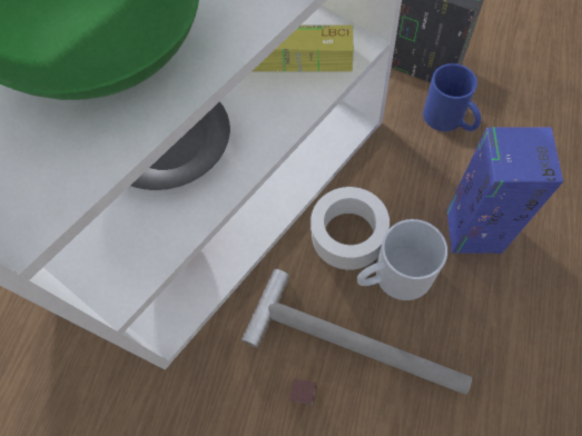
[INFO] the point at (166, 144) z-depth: 398 millimeters
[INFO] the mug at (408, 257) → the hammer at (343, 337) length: 162 millimeters
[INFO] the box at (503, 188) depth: 529 millimeters
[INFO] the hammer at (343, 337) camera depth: 629 millimeters
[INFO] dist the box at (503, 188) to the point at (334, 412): 354 millimeters
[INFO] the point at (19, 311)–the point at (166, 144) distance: 467 millimeters
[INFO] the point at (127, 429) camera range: 622 millimeters
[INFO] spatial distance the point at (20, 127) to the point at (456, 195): 531 millimeters
